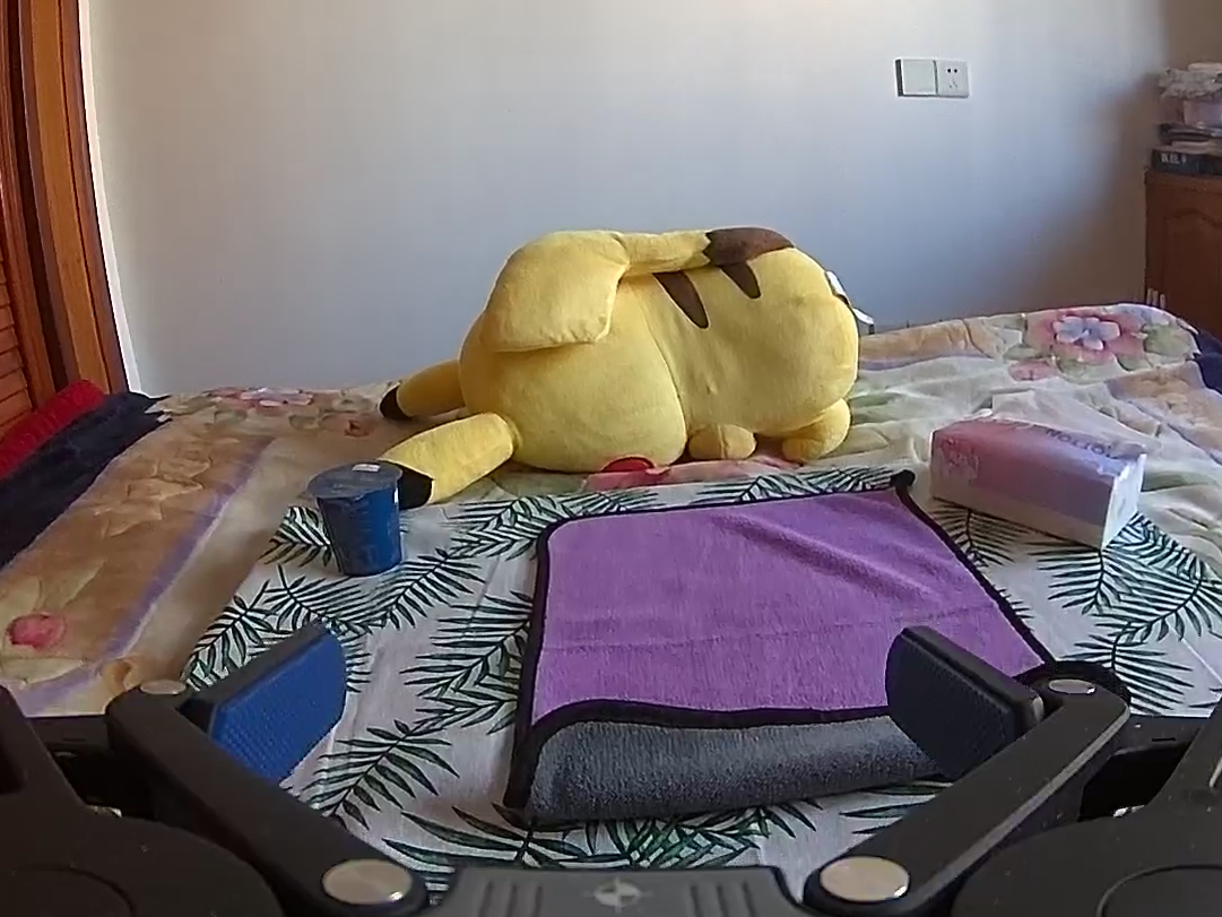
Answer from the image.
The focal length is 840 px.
A vertical partition drawn in the image halfway between the blue cup and the yellow plush toy splits the picture in two. Which part holds the blue cup: right or left?
A) right
B) left
-> B) left
If someone who confuses left with right were asked to point at the object on the right here, which would they point at, the yellow plush toy or the tissue pack?
A) the tissue pack
B) the yellow plush toy
-> B) the yellow plush toy
If you rotated the image a full 360 degrees, which side of the blue cup would the tissue pack be on, right or left?
A) left
B) right
-> B) right
Which word should not go in the gap of 'in real life, the yellow plush toy is ___ than the tissue pack', smaller or bigger?
A) smaller
B) bigger
-> A) smaller
